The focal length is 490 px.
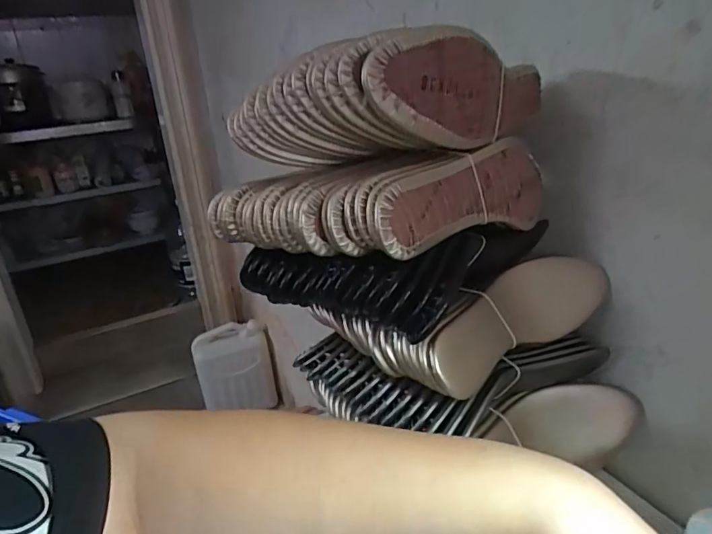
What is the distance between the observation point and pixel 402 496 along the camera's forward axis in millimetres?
224

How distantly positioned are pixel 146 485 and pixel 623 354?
43.5 centimetres

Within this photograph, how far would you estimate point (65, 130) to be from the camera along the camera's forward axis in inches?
91.95

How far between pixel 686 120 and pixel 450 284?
0.24 m

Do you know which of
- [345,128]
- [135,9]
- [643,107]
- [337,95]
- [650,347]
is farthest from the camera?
[135,9]

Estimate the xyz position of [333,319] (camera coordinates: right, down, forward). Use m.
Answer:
(-0.022, 0.051, 0.477)

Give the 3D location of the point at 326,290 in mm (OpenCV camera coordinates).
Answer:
(-24, 19, 396)

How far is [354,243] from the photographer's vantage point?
349 mm

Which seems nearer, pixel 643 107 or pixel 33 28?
pixel 643 107

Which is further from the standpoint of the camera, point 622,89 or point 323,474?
point 622,89

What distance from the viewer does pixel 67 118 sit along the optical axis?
7.645 ft

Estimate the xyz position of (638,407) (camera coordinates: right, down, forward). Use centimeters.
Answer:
(27.8, 13.9, 48.6)

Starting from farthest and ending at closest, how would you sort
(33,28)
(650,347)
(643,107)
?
(33,28), (650,347), (643,107)

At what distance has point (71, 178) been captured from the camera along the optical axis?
2355mm

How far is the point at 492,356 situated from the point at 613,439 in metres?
0.17

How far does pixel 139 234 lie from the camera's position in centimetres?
262.2

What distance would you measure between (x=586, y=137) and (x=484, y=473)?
1.159ft

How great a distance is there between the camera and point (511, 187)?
392 mm

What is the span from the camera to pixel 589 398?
1.575 ft

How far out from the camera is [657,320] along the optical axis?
1.446 feet

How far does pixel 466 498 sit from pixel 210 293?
6.768ft

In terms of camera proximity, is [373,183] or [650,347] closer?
[373,183]

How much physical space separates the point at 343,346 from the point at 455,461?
274mm
